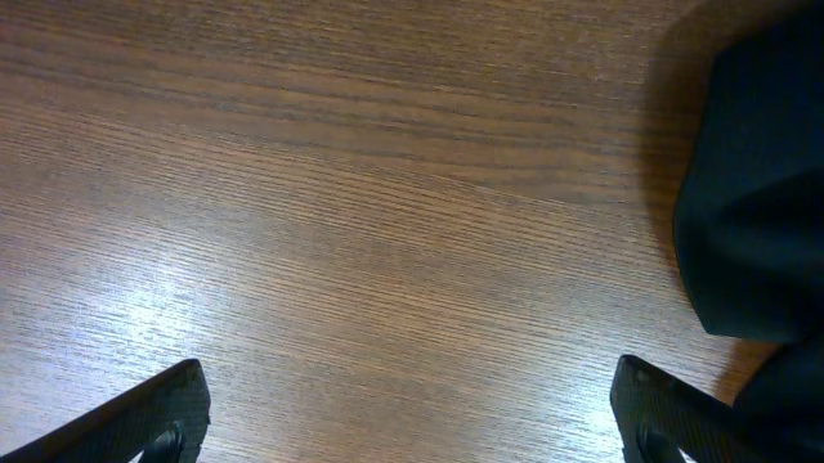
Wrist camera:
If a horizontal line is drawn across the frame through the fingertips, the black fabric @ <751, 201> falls above it.
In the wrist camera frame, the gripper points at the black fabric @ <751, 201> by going up.
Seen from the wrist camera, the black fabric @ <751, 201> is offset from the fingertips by 13 centimetres to the right.
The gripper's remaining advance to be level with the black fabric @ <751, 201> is 7 centimetres.
